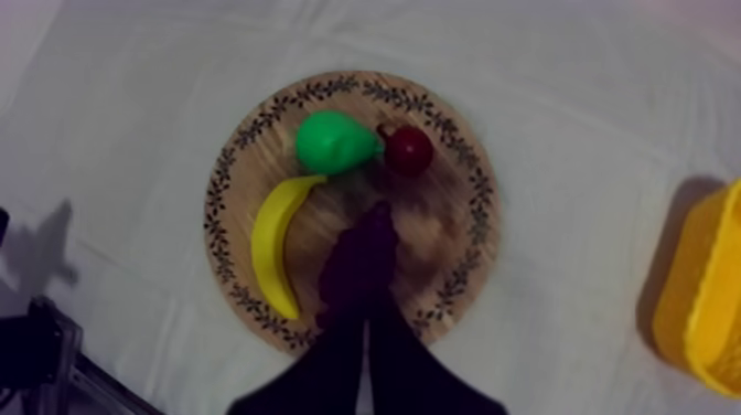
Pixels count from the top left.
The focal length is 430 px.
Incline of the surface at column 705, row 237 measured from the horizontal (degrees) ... 80
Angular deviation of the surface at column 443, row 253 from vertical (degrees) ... 81
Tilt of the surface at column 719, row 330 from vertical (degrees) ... 89
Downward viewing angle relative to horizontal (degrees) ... 80
